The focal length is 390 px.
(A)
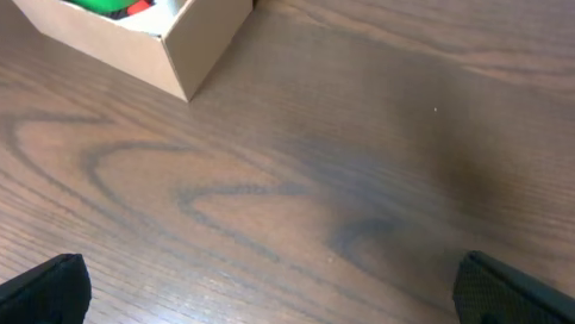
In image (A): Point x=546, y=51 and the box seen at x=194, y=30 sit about 36 centimetres from each other.
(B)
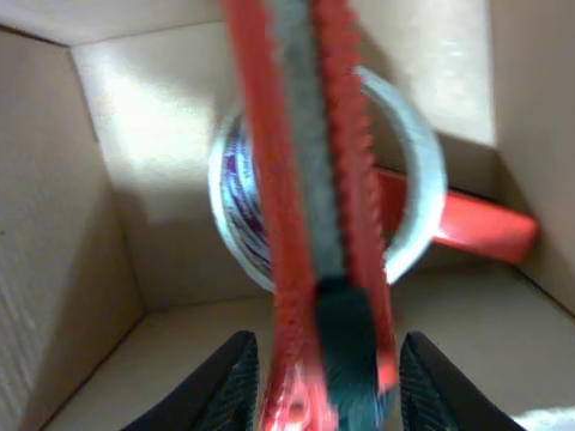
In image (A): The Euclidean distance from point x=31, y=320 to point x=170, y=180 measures 27 centimetres.
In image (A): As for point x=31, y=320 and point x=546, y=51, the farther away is point x=546, y=51.
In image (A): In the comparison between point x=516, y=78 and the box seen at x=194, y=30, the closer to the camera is the box seen at x=194, y=30.
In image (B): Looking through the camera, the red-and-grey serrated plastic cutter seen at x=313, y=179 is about 8 centimetres away.
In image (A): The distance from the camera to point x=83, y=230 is 33 centimetres.
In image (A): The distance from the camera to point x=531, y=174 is 36 centimetres.
